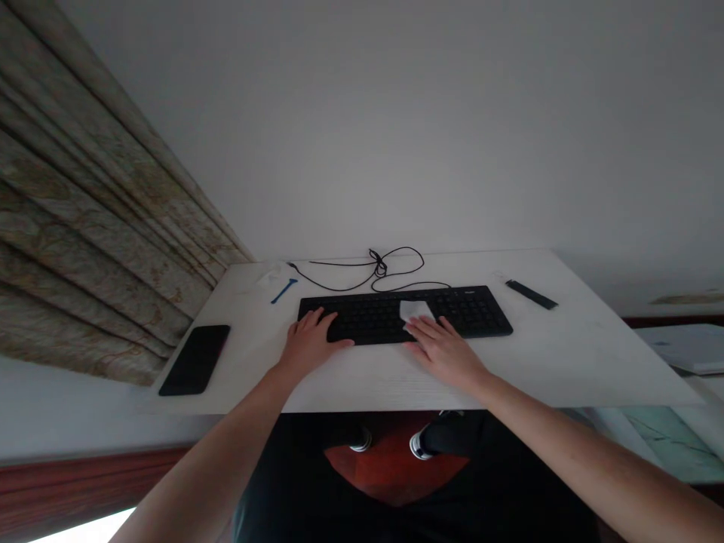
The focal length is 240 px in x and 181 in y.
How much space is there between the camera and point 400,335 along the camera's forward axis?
44.6 centimetres

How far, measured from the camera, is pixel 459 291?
51.5 cm

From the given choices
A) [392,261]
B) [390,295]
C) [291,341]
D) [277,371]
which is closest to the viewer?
[277,371]

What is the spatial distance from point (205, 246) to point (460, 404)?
646 mm

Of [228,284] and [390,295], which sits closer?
[390,295]

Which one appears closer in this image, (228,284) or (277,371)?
(277,371)

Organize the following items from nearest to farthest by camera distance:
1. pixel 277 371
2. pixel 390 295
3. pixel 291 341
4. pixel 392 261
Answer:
pixel 277 371
pixel 291 341
pixel 390 295
pixel 392 261

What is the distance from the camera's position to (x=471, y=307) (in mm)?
480

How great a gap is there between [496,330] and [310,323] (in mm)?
352

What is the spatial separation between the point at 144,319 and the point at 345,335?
0.34 meters

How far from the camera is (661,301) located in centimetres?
83.3

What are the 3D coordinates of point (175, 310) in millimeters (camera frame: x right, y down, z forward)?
(-385, 108, 490)

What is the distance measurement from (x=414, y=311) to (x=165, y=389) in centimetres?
48.2

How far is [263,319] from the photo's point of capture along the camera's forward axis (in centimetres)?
51.4

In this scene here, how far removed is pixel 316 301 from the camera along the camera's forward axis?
20.50 inches

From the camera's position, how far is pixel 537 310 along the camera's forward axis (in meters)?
0.47

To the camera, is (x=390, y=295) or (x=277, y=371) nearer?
(x=277, y=371)

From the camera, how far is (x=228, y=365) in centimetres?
44.5

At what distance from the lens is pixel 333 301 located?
0.52 meters

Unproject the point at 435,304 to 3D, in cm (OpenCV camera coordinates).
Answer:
(15.4, 9.2, 48.7)

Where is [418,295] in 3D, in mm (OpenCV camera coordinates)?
(126, 69, 514)

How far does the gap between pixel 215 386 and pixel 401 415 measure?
704 mm

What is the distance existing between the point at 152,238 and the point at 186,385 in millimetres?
353
